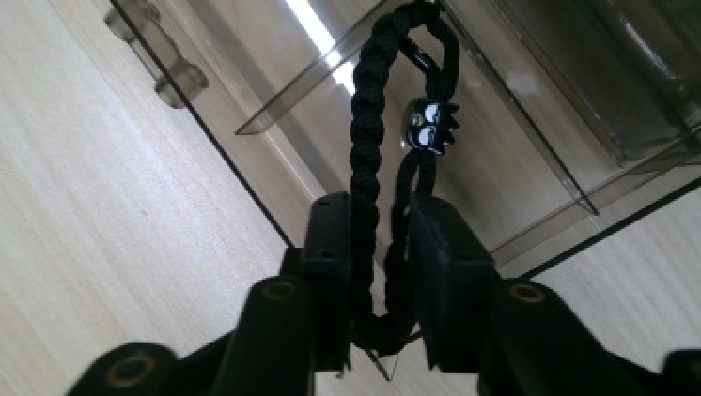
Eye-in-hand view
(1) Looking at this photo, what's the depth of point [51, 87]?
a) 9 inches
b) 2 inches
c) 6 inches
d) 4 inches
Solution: c) 6 inches
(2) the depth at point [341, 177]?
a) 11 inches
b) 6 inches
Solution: b) 6 inches
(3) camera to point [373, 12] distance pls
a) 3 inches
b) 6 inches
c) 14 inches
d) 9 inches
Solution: b) 6 inches
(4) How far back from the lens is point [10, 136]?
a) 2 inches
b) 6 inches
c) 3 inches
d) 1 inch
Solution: b) 6 inches
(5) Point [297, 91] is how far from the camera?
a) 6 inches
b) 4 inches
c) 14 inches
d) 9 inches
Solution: a) 6 inches
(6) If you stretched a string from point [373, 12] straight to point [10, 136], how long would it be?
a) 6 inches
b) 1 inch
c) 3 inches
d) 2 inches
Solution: a) 6 inches
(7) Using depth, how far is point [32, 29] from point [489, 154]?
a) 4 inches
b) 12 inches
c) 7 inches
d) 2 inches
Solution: c) 7 inches
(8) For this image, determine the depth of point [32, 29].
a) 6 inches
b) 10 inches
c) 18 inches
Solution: a) 6 inches
